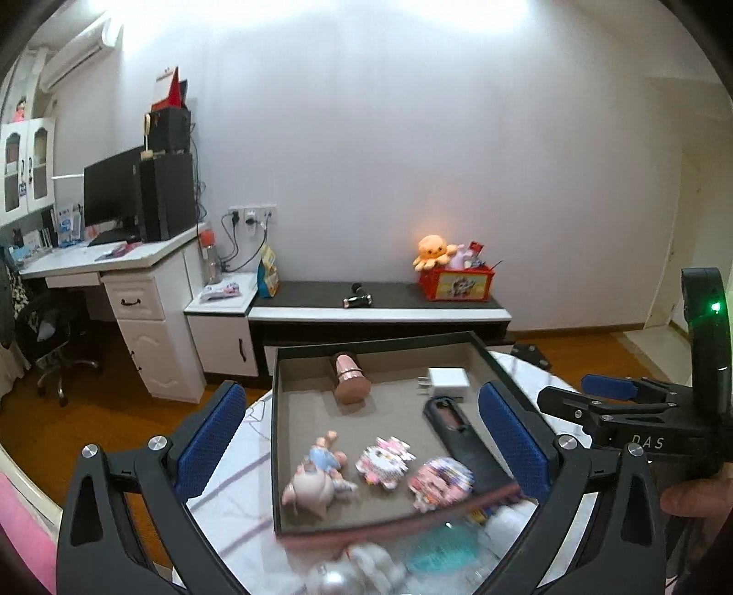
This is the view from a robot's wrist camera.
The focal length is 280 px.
### Pick the nearer of point (356, 515) and point (293, 266).
Point (356, 515).

### Going by depth from the camera, is point (500, 275) the nearer one relative to point (464, 86)? Return a boolean.
False

### How far off is point (279, 165) from whoever took this picture? Report lengths in metres.
Approximately 1.175 meters.

### What's the camera's distance to point (213, 429)? Report lengths in metres.
Approximately 0.077 meters.

### How far does point (218, 311) lie from the point of view of this shot? Report lengths in metres.
Approximately 1.062 meters.

### Point (500, 275) from point (464, 86), distance? Report lengths in metres.
Approximately 1.072 meters.

